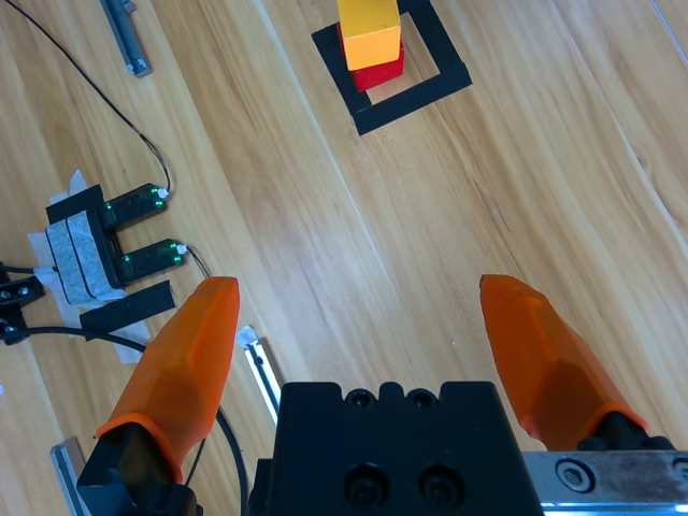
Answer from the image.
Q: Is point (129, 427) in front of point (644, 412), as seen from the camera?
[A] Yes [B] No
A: [A]
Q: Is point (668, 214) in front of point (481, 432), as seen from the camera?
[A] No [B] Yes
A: [A]
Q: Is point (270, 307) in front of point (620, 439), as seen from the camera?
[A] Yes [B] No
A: [B]
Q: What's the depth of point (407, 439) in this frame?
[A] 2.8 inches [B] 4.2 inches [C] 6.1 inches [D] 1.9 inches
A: [A]
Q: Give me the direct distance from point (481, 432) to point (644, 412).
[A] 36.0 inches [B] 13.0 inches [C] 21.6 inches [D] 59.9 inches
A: [B]
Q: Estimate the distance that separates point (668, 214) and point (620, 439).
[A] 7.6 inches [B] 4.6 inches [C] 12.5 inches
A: [C]
